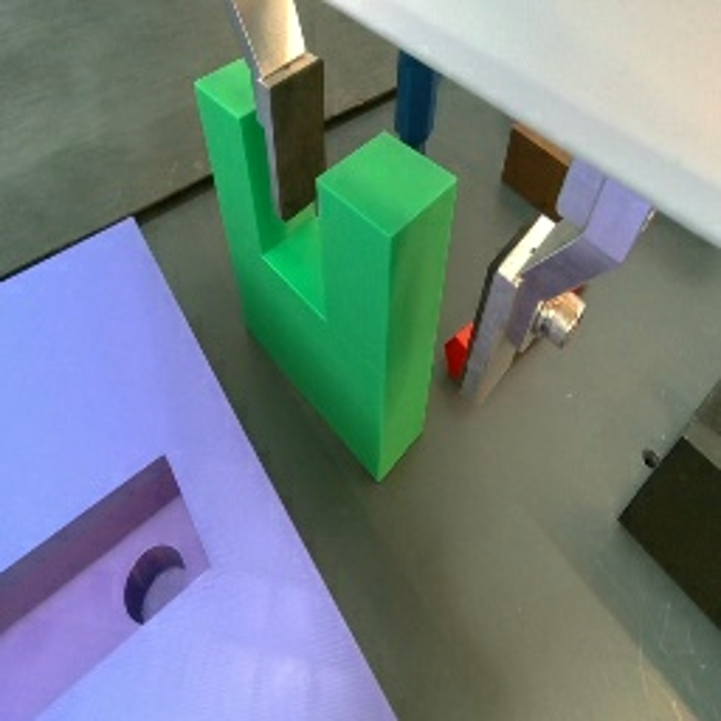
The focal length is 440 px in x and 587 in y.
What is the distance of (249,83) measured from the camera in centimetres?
16.1

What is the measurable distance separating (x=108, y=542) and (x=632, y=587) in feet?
0.63

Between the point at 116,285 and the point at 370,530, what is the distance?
0.13m

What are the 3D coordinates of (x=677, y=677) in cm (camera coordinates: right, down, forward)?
(11.5, 8.3, 15.5)

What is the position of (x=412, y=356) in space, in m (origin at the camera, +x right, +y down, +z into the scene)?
(0.022, -0.002, 0.159)

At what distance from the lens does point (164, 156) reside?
0.931 feet

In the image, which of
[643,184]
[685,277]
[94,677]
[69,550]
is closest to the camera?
[643,184]

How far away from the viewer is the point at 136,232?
0.19 meters

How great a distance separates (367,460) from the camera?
0.627 ft

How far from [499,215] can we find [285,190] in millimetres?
173

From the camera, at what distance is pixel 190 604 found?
0.12m

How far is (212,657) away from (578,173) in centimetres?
11.8

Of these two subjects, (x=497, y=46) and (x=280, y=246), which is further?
(x=280, y=246)

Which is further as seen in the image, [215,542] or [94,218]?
[94,218]

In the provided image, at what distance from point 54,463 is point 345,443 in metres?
0.11

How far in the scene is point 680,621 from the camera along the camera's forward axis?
16.3cm

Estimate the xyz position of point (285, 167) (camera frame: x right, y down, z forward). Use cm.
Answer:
(-2.4, -5.3, 16.0)

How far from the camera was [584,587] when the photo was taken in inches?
6.69

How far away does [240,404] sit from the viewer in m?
0.21

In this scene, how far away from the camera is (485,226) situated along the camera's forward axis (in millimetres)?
280

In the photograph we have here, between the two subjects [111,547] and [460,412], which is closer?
[111,547]

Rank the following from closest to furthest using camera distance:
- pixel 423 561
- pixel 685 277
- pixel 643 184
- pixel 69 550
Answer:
1. pixel 643 184
2. pixel 69 550
3. pixel 423 561
4. pixel 685 277

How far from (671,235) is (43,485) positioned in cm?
33.9
